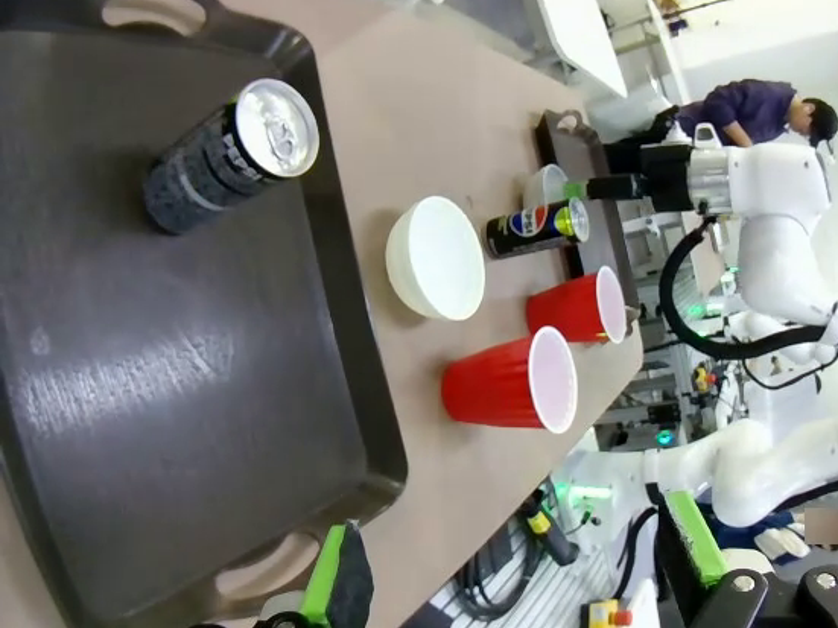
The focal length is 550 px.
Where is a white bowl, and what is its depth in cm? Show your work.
Position in the image: (434, 254)
Edges: (435, 196), (435, 318)
Span in the image = 318 − 196 = 122 px
Physical span ≈ 10.8 cm
Depth = focal length × physical span / span in the image = 550 × 10.8 / 122 = 48.7 cm
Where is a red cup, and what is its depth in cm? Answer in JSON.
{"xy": [519, 383], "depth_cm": 45.6}
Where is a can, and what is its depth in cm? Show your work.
Position in the image: (555, 224)
Edges: (531, 208), (541, 250)
Span in the image = √((541 − 531)² + (250 − 208)²) = 43 px
Physical span ≈ 5.0 cm
Depth = focal length × physical span / span in the image = 550 × 5.0 / 43 = 64.0 cm
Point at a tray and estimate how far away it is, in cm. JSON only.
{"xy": [198, 412], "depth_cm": 29.9}
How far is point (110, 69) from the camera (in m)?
0.265
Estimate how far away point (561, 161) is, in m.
0.903
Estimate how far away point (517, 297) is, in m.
0.687
